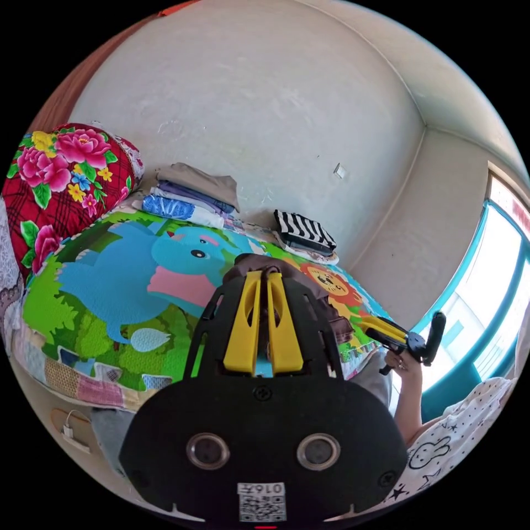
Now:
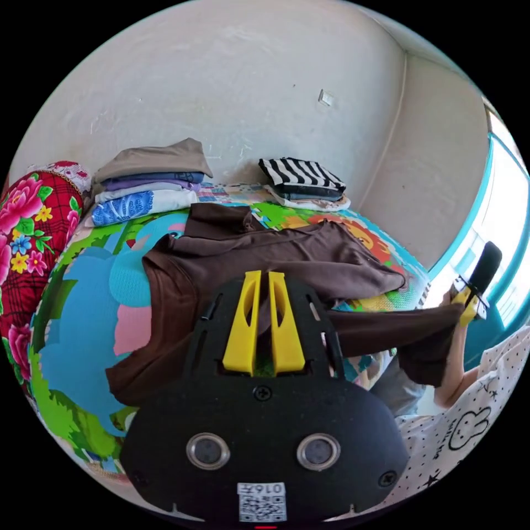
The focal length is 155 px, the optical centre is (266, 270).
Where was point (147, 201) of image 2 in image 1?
[189, 211]
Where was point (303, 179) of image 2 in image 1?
[304, 233]
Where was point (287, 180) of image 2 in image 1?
[292, 231]
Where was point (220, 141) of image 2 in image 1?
[250, 186]
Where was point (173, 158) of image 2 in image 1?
[215, 188]
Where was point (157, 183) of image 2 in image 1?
[200, 201]
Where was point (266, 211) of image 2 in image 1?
[270, 249]
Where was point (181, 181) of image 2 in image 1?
[216, 207]
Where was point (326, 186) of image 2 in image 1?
[320, 243]
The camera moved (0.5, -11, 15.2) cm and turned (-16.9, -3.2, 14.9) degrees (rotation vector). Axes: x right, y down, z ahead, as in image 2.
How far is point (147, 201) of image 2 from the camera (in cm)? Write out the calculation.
Same point in image 1: (189, 211)
Lens distortion: too large to triangulate
Depth: about 40.2 cm
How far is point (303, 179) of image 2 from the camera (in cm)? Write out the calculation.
Same point in image 1: (304, 233)
Lens distortion: too large to triangulate
Depth: about 64.1 cm
